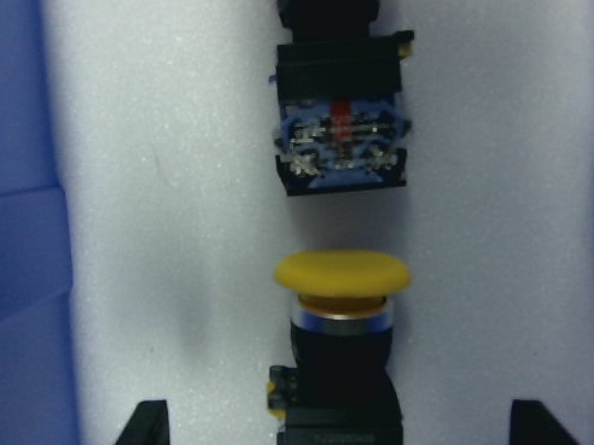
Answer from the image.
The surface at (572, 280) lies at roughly 180 millimeters from the camera.
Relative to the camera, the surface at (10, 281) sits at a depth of 145 millimeters.
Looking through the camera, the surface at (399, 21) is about 172 millimeters away.
